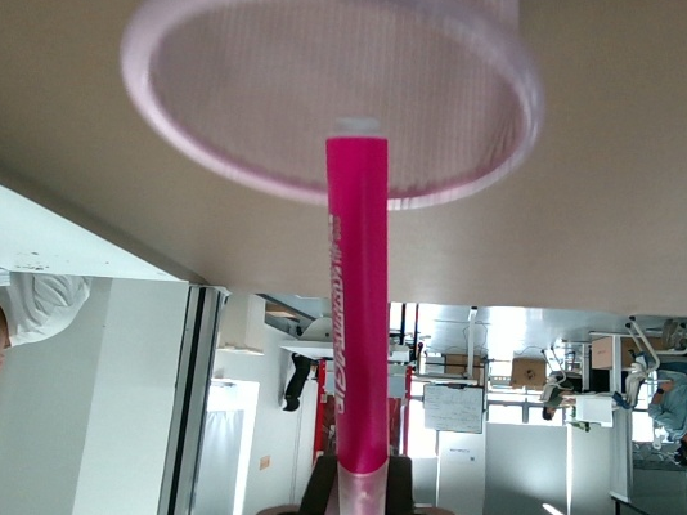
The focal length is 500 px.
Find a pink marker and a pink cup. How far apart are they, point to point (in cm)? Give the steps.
Pink marker: at (359, 355), depth ≈ 11.9 cm
Pink cup: at (210, 35), depth ≈ 12.0 cm
Gap in the image plane ≈ 8.6 cm
Depth gap = 12.0 − 11.9 = 0.1 cm
Distance = √(gap in the image plane² + depth gap²) = √(8.6² + 0.1²) = 8.6 cm
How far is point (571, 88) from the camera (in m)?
0.24
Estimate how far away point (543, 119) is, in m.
0.27
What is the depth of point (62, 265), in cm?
71.9
